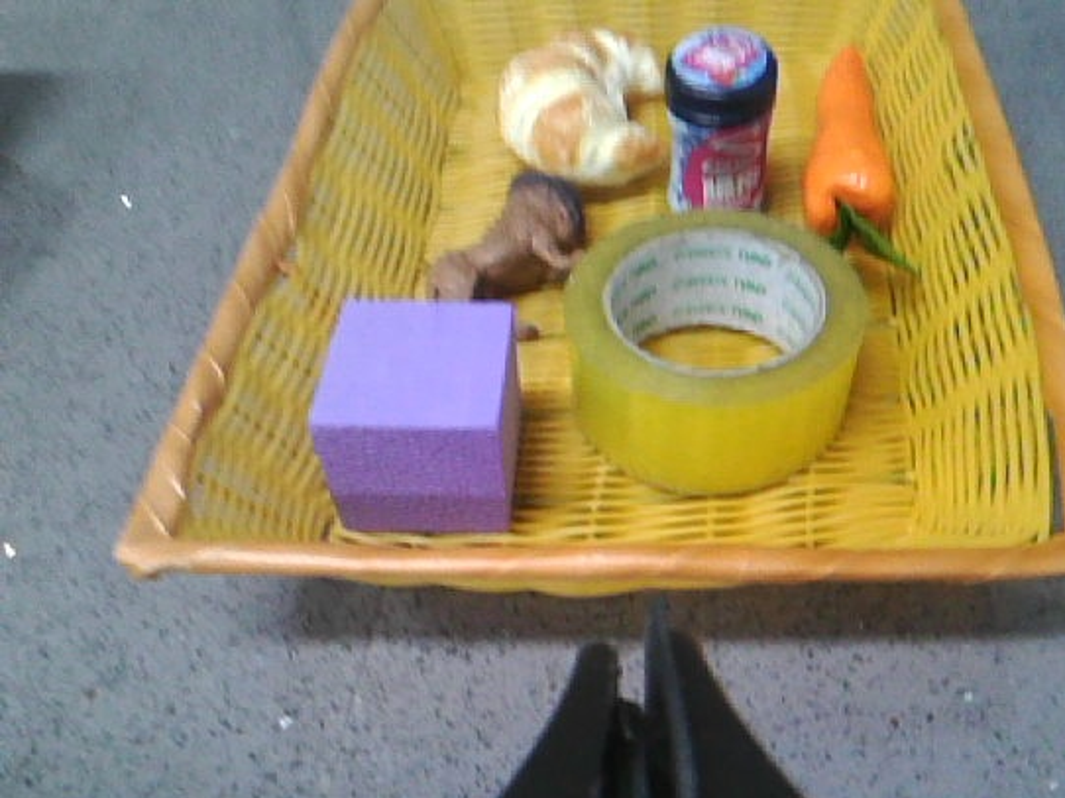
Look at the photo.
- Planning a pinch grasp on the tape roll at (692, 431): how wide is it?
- 9.9 cm
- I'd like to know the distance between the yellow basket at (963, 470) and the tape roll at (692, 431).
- 9.4 cm
